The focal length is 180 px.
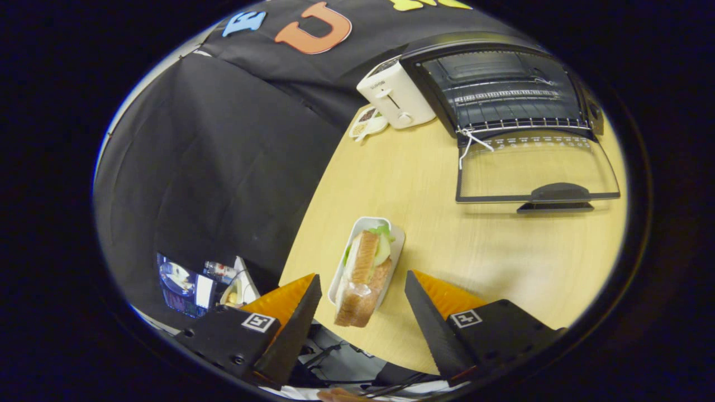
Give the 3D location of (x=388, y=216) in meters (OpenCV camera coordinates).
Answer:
(0.044, 0.015, 0.302)

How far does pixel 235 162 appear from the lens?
68.7cm

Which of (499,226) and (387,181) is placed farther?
(387,181)

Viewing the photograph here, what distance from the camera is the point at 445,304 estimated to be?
3.35 inches

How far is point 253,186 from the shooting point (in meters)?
0.770

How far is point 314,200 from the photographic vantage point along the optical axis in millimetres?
498

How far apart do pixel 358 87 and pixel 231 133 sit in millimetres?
696

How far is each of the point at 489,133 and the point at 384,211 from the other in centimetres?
23.4

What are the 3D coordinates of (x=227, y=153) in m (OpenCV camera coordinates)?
(-0.631, -0.293, 0.649)

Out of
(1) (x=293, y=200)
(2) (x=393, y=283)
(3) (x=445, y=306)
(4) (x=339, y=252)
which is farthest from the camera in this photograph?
(1) (x=293, y=200)

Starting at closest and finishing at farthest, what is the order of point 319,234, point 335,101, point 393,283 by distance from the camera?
point 393,283, point 319,234, point 335,101

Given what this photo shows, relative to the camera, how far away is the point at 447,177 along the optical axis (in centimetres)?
26.0

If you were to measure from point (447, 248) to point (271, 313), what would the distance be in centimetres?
21.0

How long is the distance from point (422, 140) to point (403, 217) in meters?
0.191

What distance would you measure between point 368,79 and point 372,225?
1.064 feet

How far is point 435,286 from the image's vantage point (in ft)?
0.357

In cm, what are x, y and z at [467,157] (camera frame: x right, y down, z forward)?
(16.8, -9.3, 24.8)

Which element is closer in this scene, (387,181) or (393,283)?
(393,283)

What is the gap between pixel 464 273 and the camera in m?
0.180

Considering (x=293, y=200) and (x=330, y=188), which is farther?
(x=293, y=200)

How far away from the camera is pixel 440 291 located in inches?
3.97

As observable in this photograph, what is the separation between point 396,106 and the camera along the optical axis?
31.9cm

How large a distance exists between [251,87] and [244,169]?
49.1 centimetres
